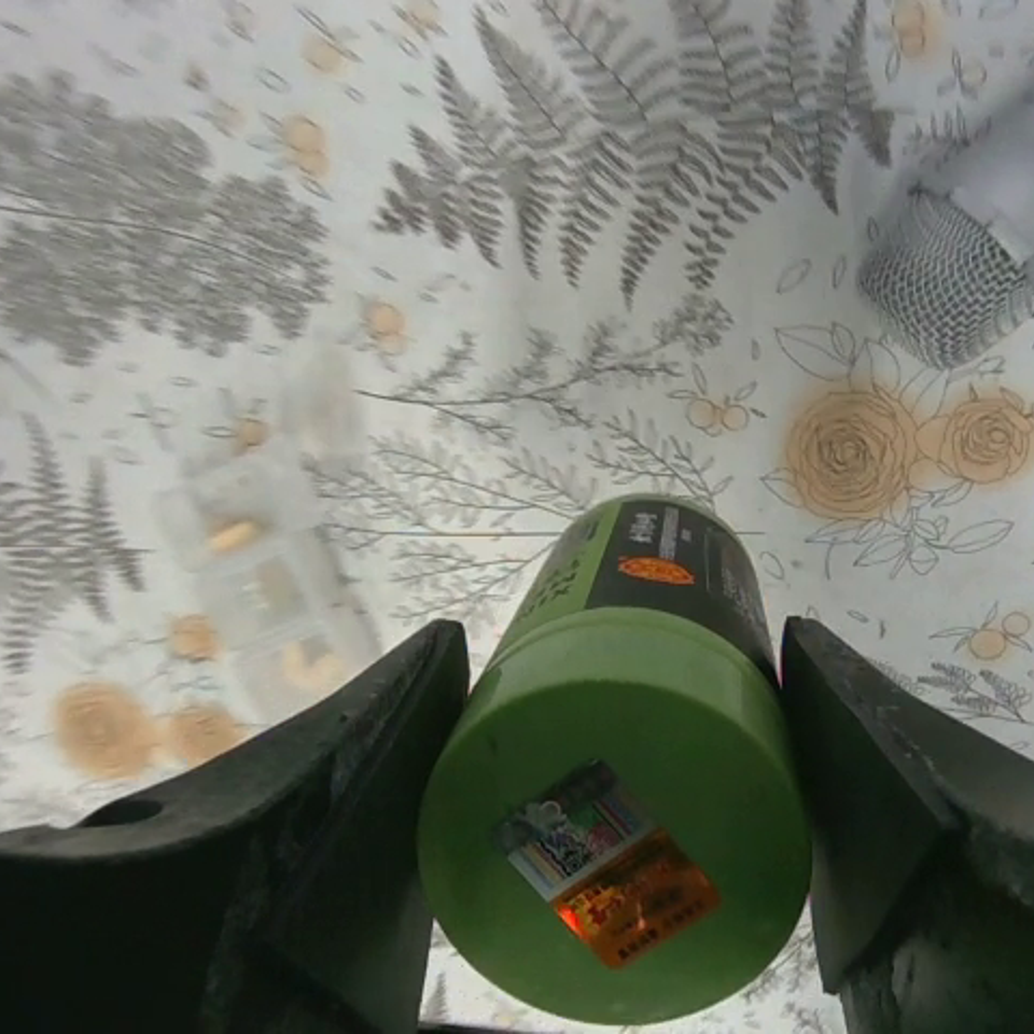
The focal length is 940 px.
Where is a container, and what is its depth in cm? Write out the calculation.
Location: (615, 823)
Edge pixels: (422, 802), (785, 730)
Apparent size = √((785 − 422)² + (802 − 730)²) = 370 px
Real size ≈ 4.5 cm
Depth = focal length × real size / apparent size = 940 × 4.5 / 370 = 11.4 cm
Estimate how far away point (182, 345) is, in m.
0.307
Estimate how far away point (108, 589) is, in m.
0.333
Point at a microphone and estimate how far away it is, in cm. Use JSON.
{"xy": [970, 263], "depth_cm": 23.2}
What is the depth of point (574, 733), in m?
0.107
